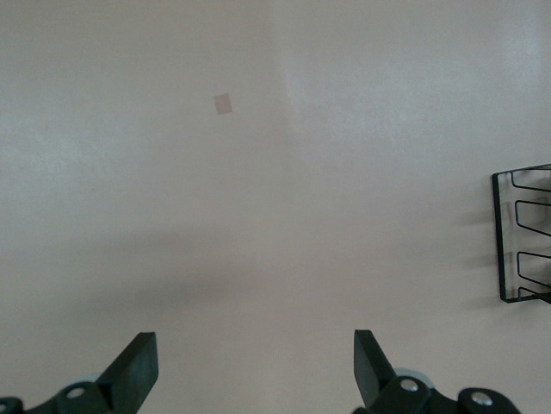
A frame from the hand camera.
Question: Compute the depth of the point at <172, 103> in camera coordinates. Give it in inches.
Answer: That's 20.6 inches.

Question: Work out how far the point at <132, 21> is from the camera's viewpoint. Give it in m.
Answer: 0.506 meters or so.

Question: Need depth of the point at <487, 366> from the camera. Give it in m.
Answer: I'd say 0.593 meters.

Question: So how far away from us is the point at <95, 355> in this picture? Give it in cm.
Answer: The camera is 57.5 centimeters from the point at <95, 355>.

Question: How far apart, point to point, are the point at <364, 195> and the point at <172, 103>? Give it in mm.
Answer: Close to 340 millimeters.

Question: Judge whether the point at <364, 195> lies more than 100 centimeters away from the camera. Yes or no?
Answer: no

